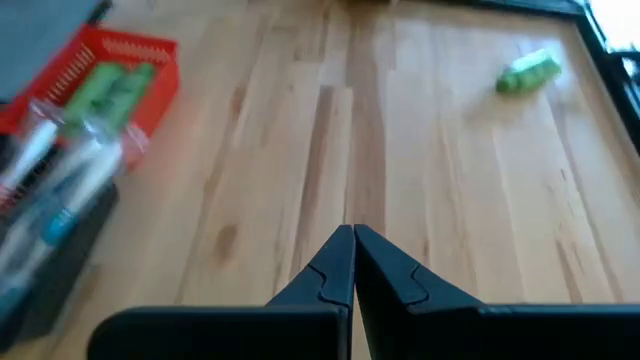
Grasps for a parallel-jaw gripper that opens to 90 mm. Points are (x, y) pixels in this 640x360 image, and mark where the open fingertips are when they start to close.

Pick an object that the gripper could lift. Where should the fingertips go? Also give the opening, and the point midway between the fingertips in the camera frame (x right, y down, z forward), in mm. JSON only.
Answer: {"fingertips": [[496, 63], [531, 104]], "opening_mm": 81, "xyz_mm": [257, -133, 443]}

